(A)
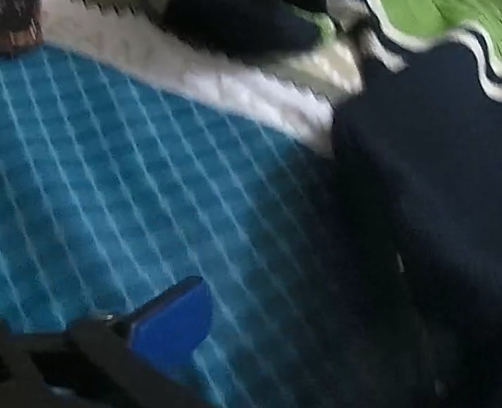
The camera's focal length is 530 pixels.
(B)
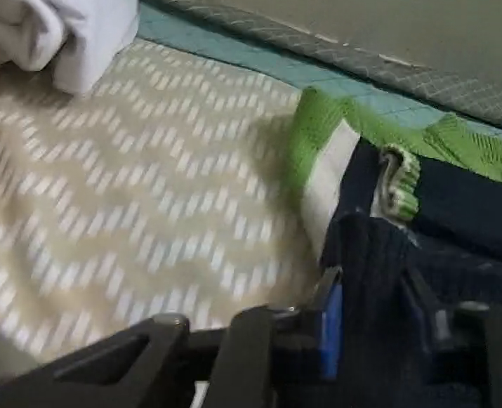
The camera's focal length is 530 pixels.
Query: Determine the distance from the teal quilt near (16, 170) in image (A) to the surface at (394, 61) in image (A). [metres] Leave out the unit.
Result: 0.238
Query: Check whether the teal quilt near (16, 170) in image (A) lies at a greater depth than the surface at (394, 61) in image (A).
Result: No
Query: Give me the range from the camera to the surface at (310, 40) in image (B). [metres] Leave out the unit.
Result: 0.446
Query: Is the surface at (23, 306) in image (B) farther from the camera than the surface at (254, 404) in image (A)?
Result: Yes
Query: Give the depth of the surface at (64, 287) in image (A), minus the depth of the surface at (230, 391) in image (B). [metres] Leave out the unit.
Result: 0.082
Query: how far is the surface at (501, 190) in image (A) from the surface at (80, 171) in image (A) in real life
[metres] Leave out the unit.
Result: 0.197
